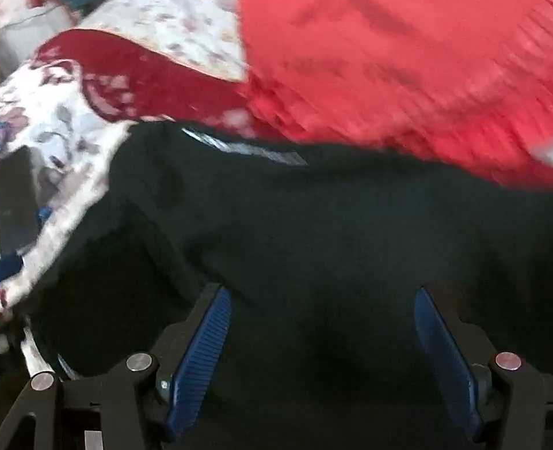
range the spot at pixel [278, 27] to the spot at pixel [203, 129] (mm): 124
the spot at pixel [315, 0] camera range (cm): 27.4
